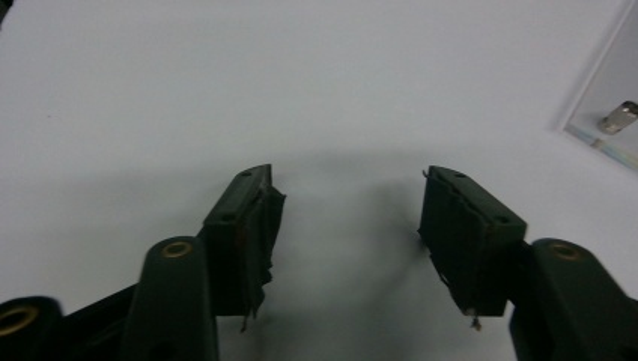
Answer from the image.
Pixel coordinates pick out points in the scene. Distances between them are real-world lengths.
Query: What is the Euclidean distance between point (20, 211) and point (71, 143)?
Result: Approximately 3.0 cm.
Query: Say which is more distant from the camera: point (441, 321) or point (71, 143).
Result: Point (71, 143).
Query: Find the depth of point (20, 211).
Result: Approximately 11.4 cm.
Query: how far away is point (342, 300) from point (85, 214)
Result: Approximately 9.4 cm.
